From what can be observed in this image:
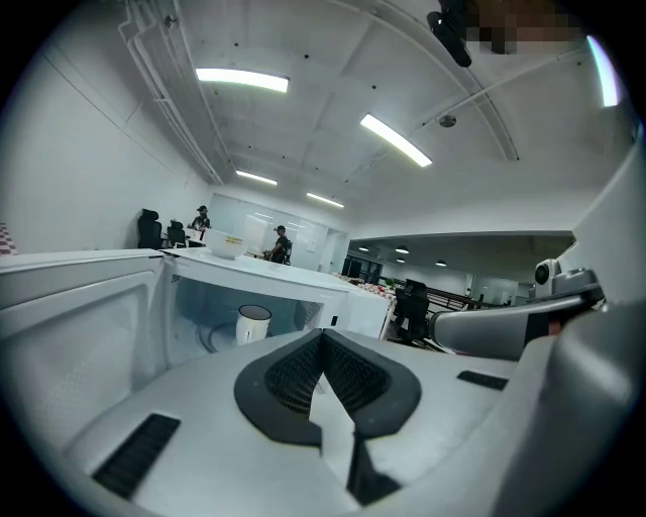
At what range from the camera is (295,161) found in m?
4.158

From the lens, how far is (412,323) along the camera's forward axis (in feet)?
5.494

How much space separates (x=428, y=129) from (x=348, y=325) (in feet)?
10.568

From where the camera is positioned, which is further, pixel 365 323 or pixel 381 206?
pixel 381 206

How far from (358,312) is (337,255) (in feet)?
17.551

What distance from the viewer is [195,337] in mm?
274

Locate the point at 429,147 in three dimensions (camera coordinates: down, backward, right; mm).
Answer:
(-2052, -2166, 2050)

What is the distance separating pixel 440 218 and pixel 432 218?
0.620 feet

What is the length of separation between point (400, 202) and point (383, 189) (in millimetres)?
907

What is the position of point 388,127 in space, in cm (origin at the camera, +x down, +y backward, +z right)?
(-158.0, -145.7, 82.1)

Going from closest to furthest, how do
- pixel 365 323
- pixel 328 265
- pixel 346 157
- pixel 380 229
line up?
pixel 365 323 → pixel 346 157 → pixel 380 229 → pixel 328 265

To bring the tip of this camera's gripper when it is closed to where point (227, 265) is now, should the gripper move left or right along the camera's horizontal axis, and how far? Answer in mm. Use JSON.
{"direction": "left", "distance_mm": 166}

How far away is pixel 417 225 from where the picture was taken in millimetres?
3171

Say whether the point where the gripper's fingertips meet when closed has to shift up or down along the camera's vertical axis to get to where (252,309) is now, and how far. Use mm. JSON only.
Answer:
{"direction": "down", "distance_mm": 74}

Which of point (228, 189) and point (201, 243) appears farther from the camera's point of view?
point (228, 189)

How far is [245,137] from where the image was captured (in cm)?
331.9

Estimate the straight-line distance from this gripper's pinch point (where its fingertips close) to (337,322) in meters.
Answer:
0.209

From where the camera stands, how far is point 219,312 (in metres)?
0.420

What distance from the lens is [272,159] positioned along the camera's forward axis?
4.180 metres

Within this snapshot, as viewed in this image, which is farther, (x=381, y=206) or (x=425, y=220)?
(x=381, y=206)

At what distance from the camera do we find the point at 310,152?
3661 mm

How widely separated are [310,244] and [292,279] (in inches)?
202.46

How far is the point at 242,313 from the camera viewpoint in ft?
0.982

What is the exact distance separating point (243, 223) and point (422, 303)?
5222 mm

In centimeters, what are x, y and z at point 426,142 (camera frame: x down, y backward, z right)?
(-208.5, -208.8, 193.4)

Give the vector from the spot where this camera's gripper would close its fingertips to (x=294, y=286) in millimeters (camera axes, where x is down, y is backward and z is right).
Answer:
(1, -154, -56)

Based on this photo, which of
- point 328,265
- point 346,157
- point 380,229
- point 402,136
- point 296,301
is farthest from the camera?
point 328,265
